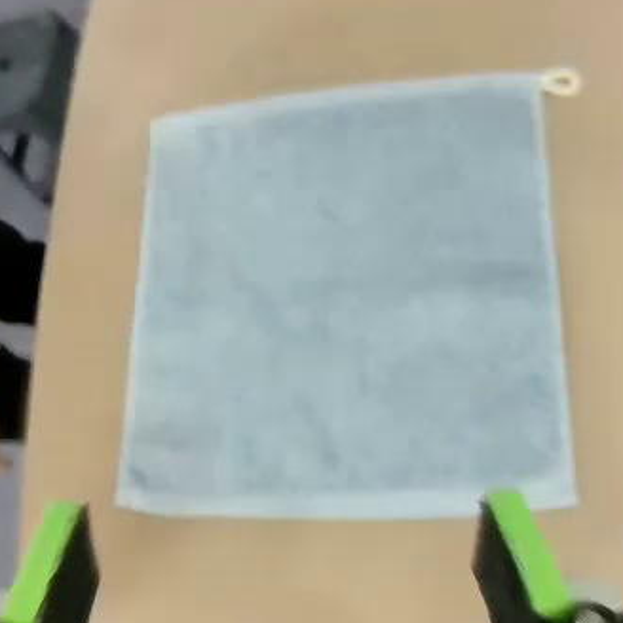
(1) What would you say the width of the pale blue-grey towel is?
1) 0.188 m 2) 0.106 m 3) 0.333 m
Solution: 3) 0.333 m
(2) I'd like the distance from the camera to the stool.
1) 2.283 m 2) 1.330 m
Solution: 2) 1.330 m
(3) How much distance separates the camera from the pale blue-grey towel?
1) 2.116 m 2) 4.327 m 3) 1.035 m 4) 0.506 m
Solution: 4) 0.506 m
